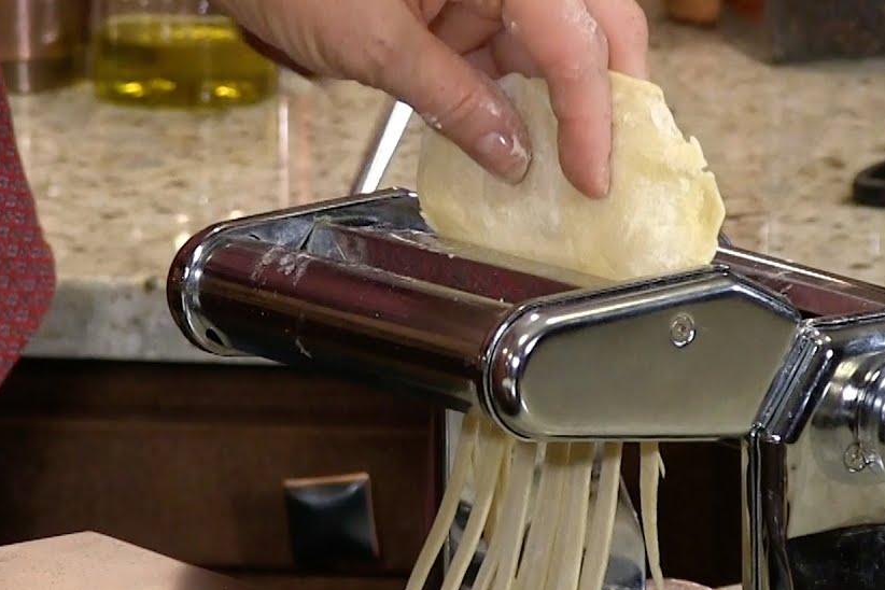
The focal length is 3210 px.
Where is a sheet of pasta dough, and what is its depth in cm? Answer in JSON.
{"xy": [566, 220], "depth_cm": 84.0}
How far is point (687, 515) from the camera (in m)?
1.31
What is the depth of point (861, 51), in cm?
182.8
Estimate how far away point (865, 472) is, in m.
0.81
